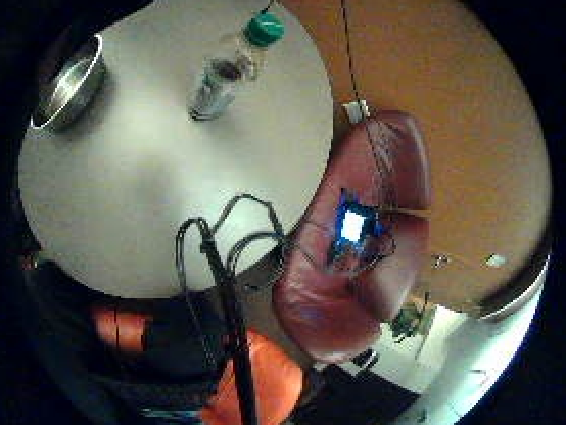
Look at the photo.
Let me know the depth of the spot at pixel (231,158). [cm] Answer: 28.2 centimetres
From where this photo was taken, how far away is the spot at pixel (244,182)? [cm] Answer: 30.7 centimetres
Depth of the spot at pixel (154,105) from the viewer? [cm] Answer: 17.3 centimetres
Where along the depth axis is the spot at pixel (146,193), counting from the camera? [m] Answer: 0.192 metres
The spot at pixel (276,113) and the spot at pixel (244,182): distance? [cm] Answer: 19.0 centimetres
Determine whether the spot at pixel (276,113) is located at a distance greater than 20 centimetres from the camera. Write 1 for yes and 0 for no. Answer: 1
